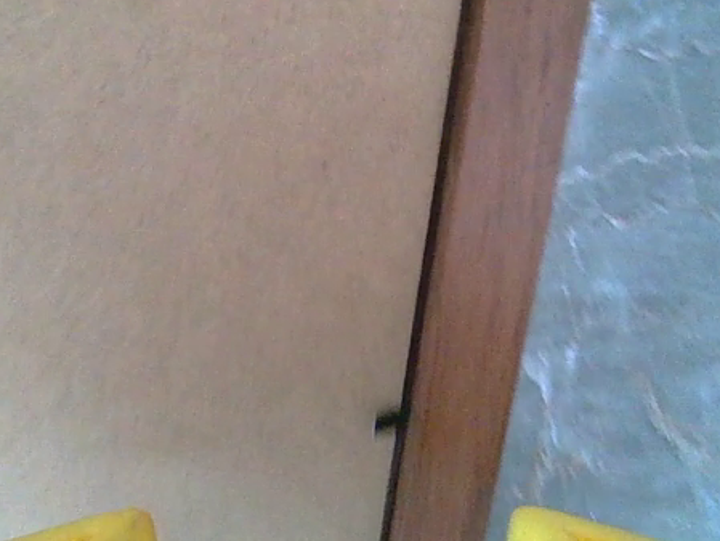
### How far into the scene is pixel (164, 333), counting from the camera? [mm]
Around 106 millimeters.

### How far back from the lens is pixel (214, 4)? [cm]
Around 9.6 centimeters.

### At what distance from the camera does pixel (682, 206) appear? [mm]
Around 114 millimeters.

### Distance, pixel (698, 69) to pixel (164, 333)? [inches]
Around 4.0 inches.

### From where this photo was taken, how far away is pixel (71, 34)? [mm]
Around 95 millimeters.

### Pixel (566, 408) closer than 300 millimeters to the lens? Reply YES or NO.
YES.

